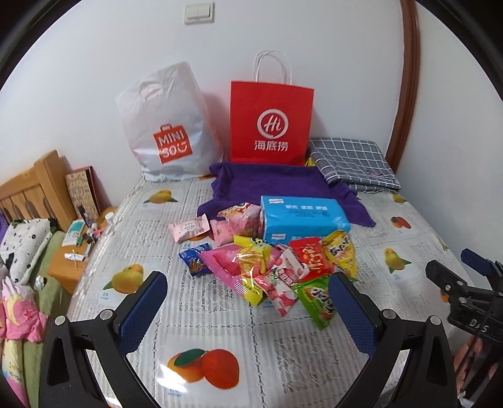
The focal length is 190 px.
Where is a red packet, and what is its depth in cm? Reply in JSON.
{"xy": [311, 259], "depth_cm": 25.1}
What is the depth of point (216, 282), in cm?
26.9
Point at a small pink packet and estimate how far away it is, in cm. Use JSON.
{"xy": [189, 228], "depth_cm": 33.2}
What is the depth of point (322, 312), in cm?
21.0
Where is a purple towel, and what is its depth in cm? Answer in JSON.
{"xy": [277, 185], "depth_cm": 49.6}
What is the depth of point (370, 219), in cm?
38.3
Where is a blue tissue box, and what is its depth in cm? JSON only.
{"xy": [302, 218], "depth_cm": 30.4}
